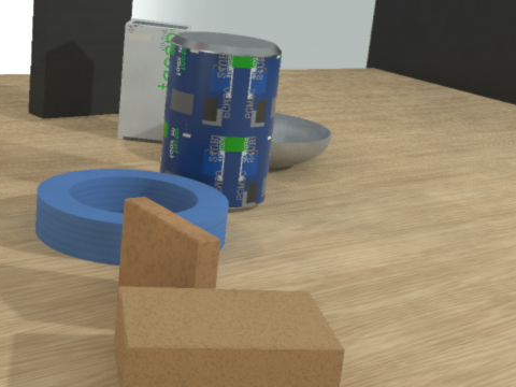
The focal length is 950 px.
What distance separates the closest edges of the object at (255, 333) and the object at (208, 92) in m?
0.195

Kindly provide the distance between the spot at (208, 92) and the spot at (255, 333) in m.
0.251

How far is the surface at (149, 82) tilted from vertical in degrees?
0

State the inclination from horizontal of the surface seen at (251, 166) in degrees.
90

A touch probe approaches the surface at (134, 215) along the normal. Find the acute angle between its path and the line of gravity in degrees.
90

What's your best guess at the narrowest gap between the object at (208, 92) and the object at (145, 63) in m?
0.108

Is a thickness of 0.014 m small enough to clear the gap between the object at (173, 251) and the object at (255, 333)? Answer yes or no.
No

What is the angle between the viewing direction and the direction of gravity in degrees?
74

